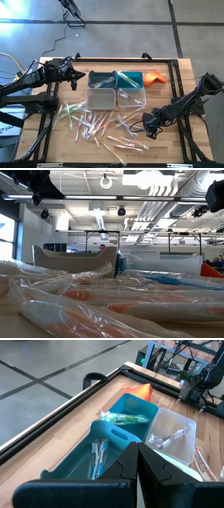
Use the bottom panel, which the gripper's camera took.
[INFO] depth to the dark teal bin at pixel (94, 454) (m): 0.393
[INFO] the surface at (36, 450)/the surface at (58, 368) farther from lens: surface at (58, 368)
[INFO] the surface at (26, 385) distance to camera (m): 1.956
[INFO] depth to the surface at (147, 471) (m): 0.074
